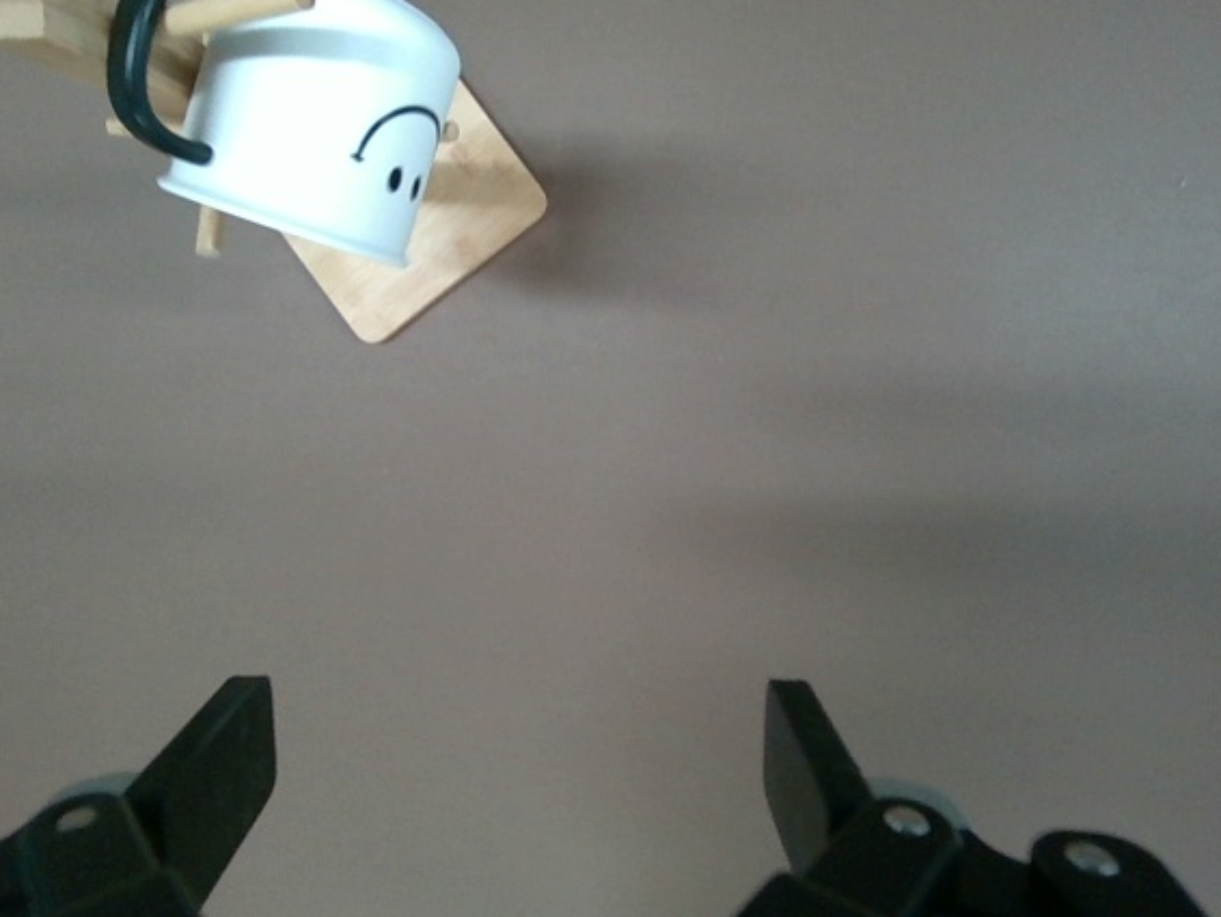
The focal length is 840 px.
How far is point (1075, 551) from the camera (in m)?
0.541
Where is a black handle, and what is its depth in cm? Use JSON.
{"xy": [141, 5], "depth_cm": 24.8}
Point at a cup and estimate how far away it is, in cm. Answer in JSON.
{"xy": [318, 108], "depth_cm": 27.5}
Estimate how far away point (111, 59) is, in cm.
25.5
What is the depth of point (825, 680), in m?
0.568
